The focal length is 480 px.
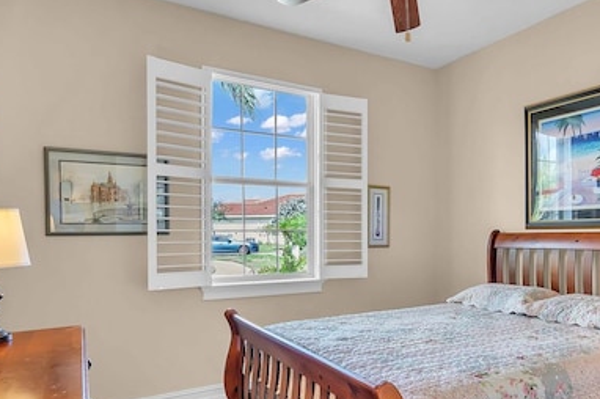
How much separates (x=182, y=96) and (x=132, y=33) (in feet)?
1.69

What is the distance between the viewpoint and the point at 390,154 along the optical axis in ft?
14.5

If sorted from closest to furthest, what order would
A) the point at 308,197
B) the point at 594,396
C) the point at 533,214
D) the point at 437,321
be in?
the point at 594,396, the point at 437,321, the point at 533,214, the point at 308,197

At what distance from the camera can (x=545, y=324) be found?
252cm

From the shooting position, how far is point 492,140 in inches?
155

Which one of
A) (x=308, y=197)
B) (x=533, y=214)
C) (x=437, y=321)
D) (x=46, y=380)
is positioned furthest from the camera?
(x=308, y=197)

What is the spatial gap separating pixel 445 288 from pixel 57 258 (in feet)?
10.3

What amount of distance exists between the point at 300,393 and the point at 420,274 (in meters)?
2.70

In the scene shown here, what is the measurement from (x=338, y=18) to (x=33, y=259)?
8.53 feet

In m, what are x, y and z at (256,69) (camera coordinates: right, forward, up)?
(-0.30, 3.91, 1.00)

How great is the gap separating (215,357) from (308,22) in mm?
2623

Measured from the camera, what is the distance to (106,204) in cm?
341

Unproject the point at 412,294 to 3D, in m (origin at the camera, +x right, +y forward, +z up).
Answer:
(1.08, 4.42, -0.91)

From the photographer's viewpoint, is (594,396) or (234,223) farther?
(234,223)

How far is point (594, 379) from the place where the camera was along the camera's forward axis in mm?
1839

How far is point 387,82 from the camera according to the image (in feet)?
14.6

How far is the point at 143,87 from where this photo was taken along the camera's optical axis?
357 cm

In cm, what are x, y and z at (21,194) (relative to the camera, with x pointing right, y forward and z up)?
(-164, 323, 2)

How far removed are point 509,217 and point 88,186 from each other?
3068 millimetres

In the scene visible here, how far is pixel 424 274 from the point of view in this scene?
4501 millimetres

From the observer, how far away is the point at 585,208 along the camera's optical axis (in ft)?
10.0

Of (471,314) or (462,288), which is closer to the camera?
(471,314)

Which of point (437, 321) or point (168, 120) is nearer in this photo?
point (437, 321)
